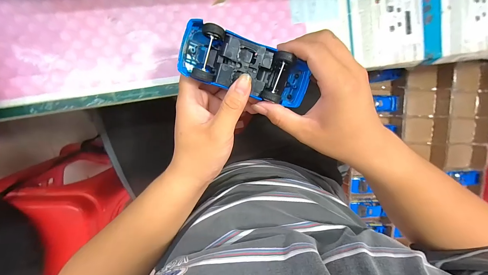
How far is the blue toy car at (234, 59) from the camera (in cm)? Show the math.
Opposite edges: (181, 42), (308, 86)
True size ≈ 13.7 cm
Size in pixels = √((308 − 181)² + (86 − 42)²) = 134 px
Focal length ≈ 220 px
Depth = focal length × true size / size in pixels = 220 × 13.7 / 134 = 22.5 cm
